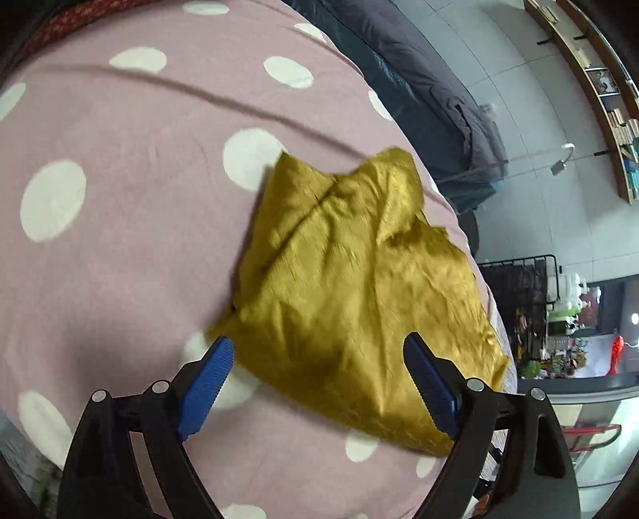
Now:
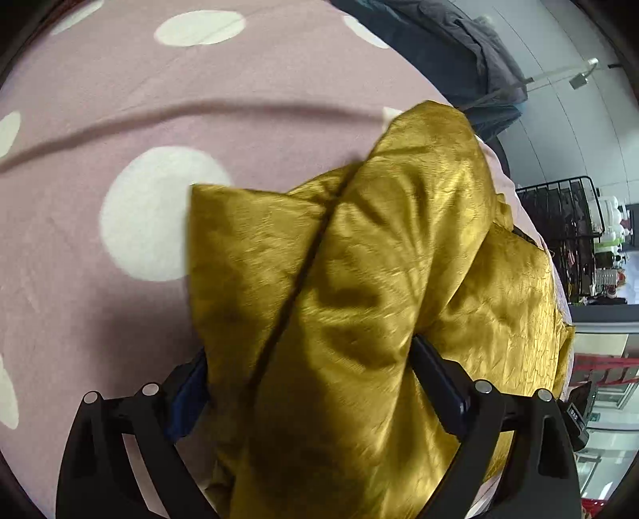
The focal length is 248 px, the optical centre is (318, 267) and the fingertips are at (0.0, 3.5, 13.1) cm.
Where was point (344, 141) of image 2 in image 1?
[349, 164]
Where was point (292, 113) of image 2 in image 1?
[328, 142]
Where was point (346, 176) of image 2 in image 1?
[345, 176]
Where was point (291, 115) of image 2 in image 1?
[327, 143]
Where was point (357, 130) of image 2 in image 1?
[357, 161]
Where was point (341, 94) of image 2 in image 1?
[355, 140]
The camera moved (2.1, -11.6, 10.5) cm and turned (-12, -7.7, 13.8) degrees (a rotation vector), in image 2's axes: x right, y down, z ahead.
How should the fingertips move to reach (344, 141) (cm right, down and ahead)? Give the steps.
Same point in image 1: (349, 164)
Lens distortion: noticeable, but triangulation still works here
Corrected for the turn = (349, 164) rotated by (12, 7.7, -13.8) degrees = (353, 84)
Disparity in y = 84 - 141 = -57 px
Pixels from centre = 84 - 267 = -183 px
Depth = (focal length * move down - pixels from centre * move ahead) / disparity = (248 * (-11.6) - (-183) * 10.5) / (-57) = (-2876.8 - (-1921.5)) / (-57) = -955.3 / (-57) = 16.8 cm
Right of the camera ≈ 1.9 cm
Down from the camera ≈ -9.4 cm
Offset = (right, down, depth) - fingertips = (1.9, -9.4, 16.8) - (0.0, 3.5, 13.1) = (1.9, -12.9, 3.7) cm
If I closed now, would that point be between the fingertips? no
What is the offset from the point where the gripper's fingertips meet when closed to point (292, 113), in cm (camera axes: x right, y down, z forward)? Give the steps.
Same point in image 1: (328, 142)
Lens distortion: too large to triangulate
Depth ≈ 15.2 cm
Right of the camera ≈ -1.8 cm
Down from the camera ≈ -11.0 cm
Offset = (right, down, depth) - fingertips = (-1.8, -11.0, 15.2) - (0.0, 3.5, 13.1) = (-1.8, -14.5, 2.1) cm
If I closed now, would that point be between the fingertips? no
